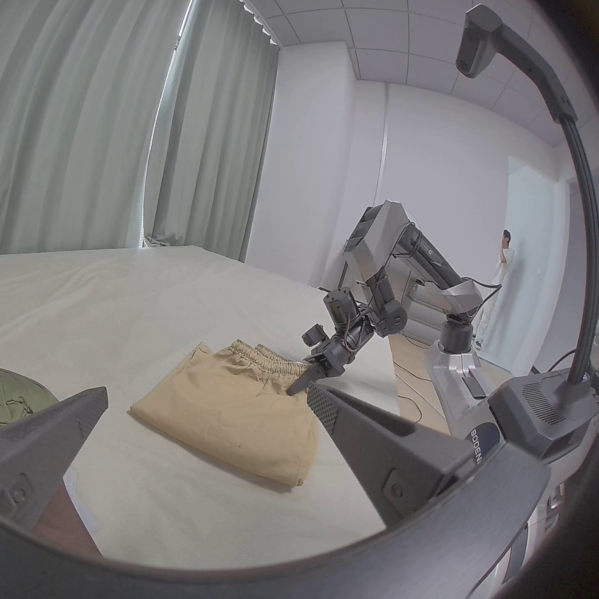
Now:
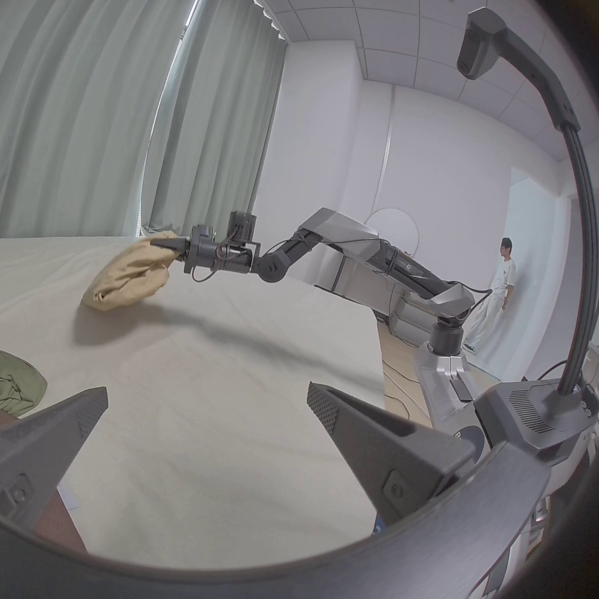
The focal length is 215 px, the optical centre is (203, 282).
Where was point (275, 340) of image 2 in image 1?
[286, 347]
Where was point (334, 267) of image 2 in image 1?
[338, 269]
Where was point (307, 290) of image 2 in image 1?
[312, 294]
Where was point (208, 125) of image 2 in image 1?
[206, 133]
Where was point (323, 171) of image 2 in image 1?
[322, 174]
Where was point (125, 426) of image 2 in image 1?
[141, 444]
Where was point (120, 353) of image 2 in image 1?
[132, 369]
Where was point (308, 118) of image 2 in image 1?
[304, 121]
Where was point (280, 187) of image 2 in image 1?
[280, 192]
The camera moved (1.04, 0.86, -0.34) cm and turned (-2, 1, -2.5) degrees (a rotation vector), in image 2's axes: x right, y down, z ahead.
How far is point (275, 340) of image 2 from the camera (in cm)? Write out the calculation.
In image 1: (286, 347)
Lens distortion: small
Without the rotation = (286, 347) rotated by (2, -1, 2.5) degrees = (278, 342)
Shift in x = 278 - 275 = 3 px, too small to triangulate
Estimated depth ≈ 53.5 cm
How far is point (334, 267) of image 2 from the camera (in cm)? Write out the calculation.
In image 1: (338, 269)
Lens distortion: too large to triangulate
Estimated depth ≈ 236.6 cm
